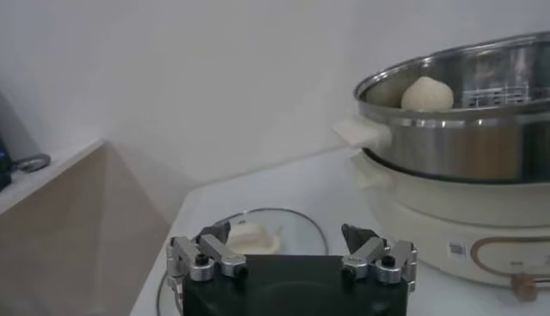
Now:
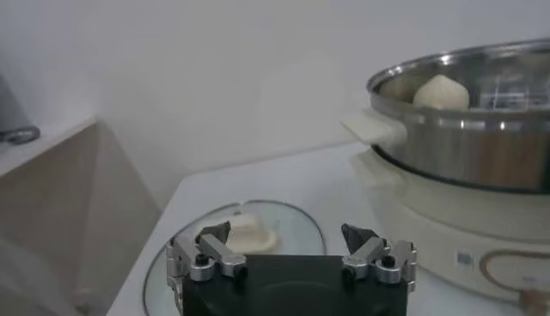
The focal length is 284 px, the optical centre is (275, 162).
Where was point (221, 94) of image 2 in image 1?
[219, 108]
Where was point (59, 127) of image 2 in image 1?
[68, 152]
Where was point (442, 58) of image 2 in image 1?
[425, 60]
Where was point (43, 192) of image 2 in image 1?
[54, 215]
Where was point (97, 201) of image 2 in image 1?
[107, 220]
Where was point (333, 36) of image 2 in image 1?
[322, 46]
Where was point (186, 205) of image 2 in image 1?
[192, 218]
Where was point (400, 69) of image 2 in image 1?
[385, 74]
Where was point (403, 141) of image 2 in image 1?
[389, 142]
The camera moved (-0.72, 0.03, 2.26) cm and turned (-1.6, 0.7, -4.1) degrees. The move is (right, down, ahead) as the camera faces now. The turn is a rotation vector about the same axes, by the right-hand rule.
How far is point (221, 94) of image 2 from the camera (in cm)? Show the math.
In image 1: (219, 108)
Lens distortion: small
Corrected for the turn = (219, 108) rotated by (1.6, -0.7, 4.1) degrees = (219, 96)
Disparity in x = 219 − 221 = -2 px, too small to triangulate
Depth ≈ 66.2 cm
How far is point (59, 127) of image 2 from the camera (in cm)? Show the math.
In image 1: (68, 152)
Lens distortion: small
Corrected for the turn = (68, 152) rotated by (1.6, -0.7, 4.1) degrees = (64, 129)
Disparity in x = 64 − 59 = 5 px, too small to triangulate
Depth ≈ 63.7 cm
